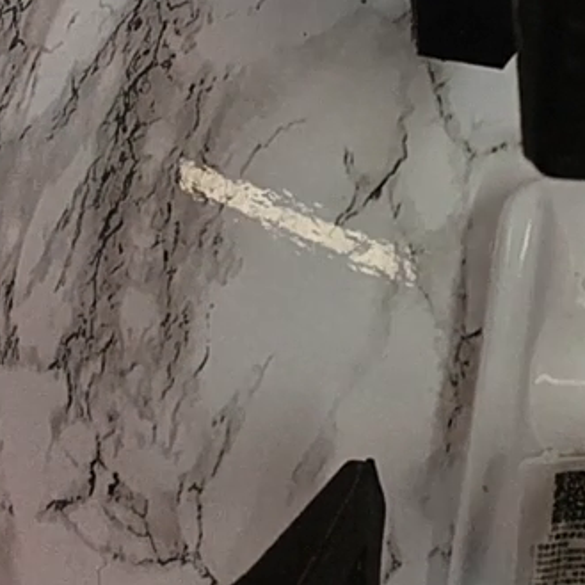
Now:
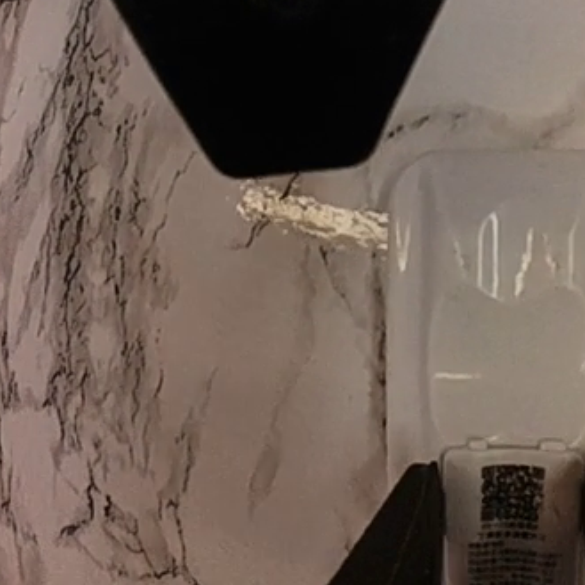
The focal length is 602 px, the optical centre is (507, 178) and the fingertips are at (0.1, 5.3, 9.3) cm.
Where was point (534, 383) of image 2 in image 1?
out of view
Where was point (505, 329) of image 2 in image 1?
out of view
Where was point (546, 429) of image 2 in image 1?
out of view
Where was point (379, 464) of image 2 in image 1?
[438, 462]
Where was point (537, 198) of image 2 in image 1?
out of view
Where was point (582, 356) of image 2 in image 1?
out of view
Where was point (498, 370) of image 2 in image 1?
out of view
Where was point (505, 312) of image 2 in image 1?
out of view
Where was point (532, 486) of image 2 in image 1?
out of view
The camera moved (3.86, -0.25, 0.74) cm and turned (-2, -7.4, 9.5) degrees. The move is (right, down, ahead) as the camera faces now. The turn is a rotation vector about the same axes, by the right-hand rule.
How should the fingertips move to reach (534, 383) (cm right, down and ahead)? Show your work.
In image 1: out of view, so can't triangulate
Estimated depth ≈ 9.8 cm
Right of the camera ≈ 0.5 cm
Down from the camera ≈ 3.5 cm
From the fingertips = (right, down, depth) - fingertips = (0.5, 3.5, 9.8) - (0.1, 5.3, 9.3) = (0.4, -1.8, 0.5) cm
Would the fingertips close on that exact spot? maybe
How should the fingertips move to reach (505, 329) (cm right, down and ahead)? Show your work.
In image 1: out of view, so can't triangulate
Estimated depth ≈ 10.0 cm
Right of the camera = (x - centre x) · depth / focal length = (505 - 507) · 10.0 / 602 = 0.0 cm
Down from the camera = (y - centre y) · depth / focal length = (329 - 178) · 10.0 / 602 = 2.5 cm
From the fingertips = (right, down, depth) - fingertips = (0.0, 2.5, 10.0) - (0.1, 5.3, 9.3) = (-0.1, -2.8, 0.7) cm
Would the fingertips close on that exact spot? no
